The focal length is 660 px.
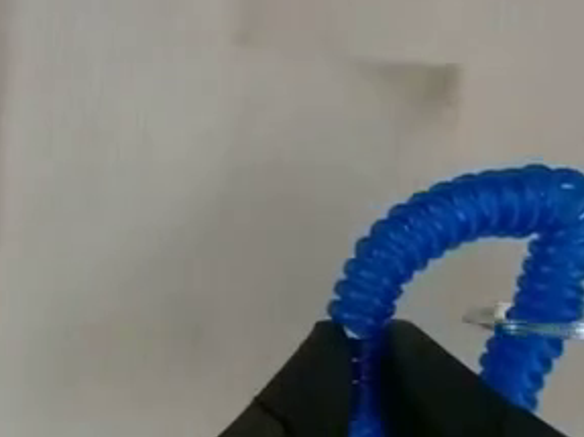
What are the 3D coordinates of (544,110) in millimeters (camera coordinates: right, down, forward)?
(53, -23, 140)

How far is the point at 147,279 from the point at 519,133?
0.084 meters

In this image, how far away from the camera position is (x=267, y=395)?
0.077 m

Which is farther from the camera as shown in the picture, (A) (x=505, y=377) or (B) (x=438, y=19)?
(B) (x=438, y=19)

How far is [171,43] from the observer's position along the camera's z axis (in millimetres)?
137

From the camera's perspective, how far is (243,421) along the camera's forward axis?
0.070m

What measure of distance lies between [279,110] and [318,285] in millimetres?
37

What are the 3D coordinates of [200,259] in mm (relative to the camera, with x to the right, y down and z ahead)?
(-19, 9, 136)

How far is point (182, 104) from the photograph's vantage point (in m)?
0.137

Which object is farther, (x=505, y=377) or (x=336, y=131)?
(x=336, y=131)

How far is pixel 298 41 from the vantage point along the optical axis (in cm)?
13.7

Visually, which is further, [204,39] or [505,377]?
[204,39]

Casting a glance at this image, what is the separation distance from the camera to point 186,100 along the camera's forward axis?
137 mm

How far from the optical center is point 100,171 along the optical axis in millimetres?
136

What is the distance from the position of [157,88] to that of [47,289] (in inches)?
1.87

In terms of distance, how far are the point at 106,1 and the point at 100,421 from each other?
87 millimetres

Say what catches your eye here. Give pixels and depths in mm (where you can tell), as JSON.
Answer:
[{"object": "small metal ring", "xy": [540, 324]}, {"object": "blue spring keychain", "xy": [477, 204], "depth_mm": 105}]

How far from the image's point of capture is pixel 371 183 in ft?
0.451
